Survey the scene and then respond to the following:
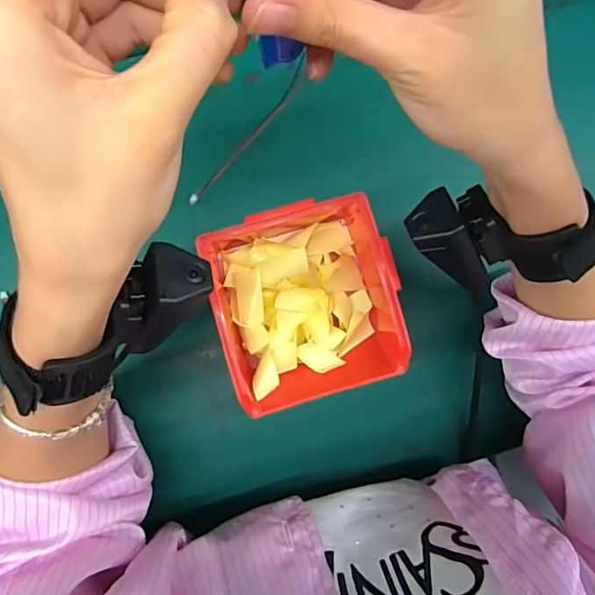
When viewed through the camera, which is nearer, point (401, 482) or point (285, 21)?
point (285, 21)

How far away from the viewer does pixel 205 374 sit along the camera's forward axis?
40.5 centimetres

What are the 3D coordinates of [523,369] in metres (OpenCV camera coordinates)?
(0.156, 0.050, 0.335)

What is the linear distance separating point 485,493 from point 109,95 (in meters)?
0.28

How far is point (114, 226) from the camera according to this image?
0.16 meters

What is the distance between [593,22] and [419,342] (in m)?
0.31

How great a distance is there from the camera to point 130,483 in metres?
0.31

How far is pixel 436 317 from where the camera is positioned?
0.41m

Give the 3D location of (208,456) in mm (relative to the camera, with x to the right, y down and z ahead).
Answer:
(-71, 127, 391)

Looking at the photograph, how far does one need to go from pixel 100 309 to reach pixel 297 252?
206 mm

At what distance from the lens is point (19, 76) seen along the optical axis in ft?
0.43

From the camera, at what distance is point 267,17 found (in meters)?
0.15

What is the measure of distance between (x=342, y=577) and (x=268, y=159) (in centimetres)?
29.8

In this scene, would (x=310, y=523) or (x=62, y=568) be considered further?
(x=310, y=523)

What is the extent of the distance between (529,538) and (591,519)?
0.147 feet

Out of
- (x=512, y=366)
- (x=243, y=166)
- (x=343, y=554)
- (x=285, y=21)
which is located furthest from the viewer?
(x=243, y=166)

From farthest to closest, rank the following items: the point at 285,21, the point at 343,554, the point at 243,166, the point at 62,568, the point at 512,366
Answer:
the point at 243,166 > the point at 512,366 > the point at 343,554 > the point at 62,568 > the point at 285,21

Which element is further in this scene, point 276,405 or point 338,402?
point 338,402

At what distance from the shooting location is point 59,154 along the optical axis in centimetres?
14.2

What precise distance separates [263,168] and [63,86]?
265mm

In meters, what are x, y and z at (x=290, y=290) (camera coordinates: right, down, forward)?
(-0.005, -0.005, 0.367)

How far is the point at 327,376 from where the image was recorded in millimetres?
373

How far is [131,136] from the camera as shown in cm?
14.5
